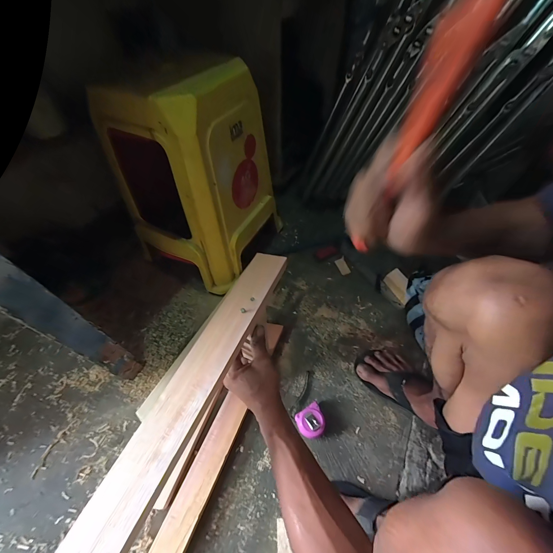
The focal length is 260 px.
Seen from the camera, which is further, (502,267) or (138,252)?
(138,252)

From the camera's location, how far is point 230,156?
55.3cm

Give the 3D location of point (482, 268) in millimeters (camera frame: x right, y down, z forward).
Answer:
(208, -9, 259)

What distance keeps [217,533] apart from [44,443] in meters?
0.399

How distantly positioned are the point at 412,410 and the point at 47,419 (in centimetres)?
78.6

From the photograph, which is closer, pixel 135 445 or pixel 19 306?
pixel 135 445

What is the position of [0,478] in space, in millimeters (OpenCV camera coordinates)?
(-533, 389, 495)

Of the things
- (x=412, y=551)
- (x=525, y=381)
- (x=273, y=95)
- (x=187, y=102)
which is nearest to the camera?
(x=412, y=551)

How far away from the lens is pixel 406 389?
54.7cm

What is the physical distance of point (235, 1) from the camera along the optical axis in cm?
55.1

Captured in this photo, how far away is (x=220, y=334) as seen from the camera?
36.6 cm

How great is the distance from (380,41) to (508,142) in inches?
24.58

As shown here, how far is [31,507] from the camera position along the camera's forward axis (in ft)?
1.543

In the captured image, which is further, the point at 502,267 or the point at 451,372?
the point at 451,372

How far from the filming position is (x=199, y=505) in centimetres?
45.7

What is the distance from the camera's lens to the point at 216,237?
62.3 cm

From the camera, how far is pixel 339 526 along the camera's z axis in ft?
0.872

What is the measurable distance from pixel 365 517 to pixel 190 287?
0.646 metres

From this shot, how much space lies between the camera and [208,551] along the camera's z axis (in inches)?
17.36

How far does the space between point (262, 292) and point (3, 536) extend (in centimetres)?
62.5

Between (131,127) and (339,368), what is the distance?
681 mm

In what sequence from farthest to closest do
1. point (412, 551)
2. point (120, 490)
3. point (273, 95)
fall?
point (273, 95), point (120, 490), point (412, 551)

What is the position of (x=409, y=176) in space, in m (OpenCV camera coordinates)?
(0.109, -0.082, 0.211)
